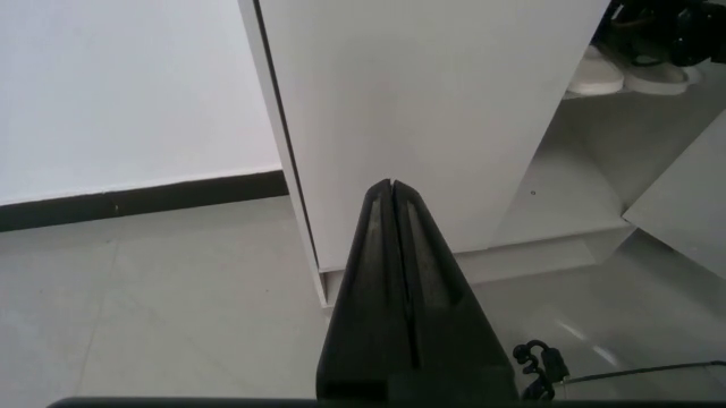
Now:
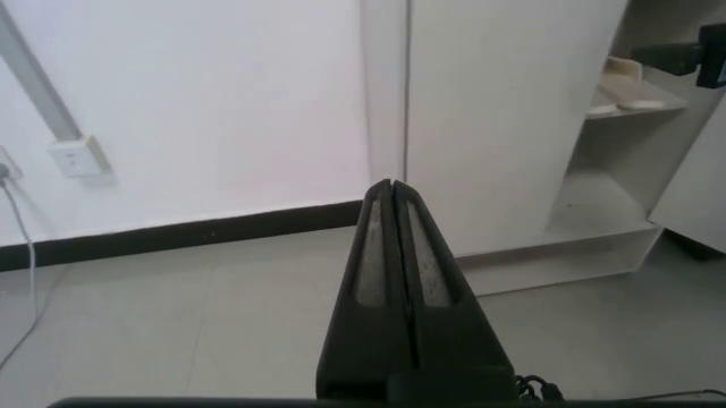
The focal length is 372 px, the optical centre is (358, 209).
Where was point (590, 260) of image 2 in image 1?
[551, 251]
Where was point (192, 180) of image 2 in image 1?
[70, 148]
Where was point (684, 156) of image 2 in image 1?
[680, 151]
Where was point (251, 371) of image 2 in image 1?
[146, 376]
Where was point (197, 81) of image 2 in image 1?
[31, 20]
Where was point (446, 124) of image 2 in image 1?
[335, 120]
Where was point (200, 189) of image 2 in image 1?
[84, 158]
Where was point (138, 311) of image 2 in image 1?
[25, 299]
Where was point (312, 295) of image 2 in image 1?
[226, 284]
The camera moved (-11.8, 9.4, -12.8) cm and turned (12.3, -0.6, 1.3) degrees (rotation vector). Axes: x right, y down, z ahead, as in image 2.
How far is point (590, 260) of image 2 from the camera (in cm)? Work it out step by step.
Same point in image 1: (551, 251)
Lens distortion: small
Corrected for the turn = (551, 251) rotated by (-12.3, 0.6, -1.3) degrees = (567, 331)
Disparity in y = 331 - 260 = 71 px
Pixels from centre = 331 - 209 = 122 px
Depth = (focal length * move down - pixels from centre * move ahead) / disparity = (372 * 9.4 - 122 * (-12.8)) / 71 = (3496.8 - (-1561.6)) / 71 = 5058.4 / 71 = 71.2 cm
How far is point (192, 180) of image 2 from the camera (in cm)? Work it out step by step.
Same point in image 1: (70, 148)
Lens distortion: small
Corrected for the turn = (70, 148) rotated by (-12.3, 0.6, -1.3) degrees = (79, 235)
Disparity in x = 79 - 192 = -113 px
Pixels from centre = 79 - 358 = -279 px
Depth = (focal length * move right - pixels from centre * move ahead) / disparity = (372 * (-11.8) - (-279) * (-12.8)) / (-113) = (-4389.6 - 3571.2) / (-113) = -7960.8 / (-113) = 70.4 cm
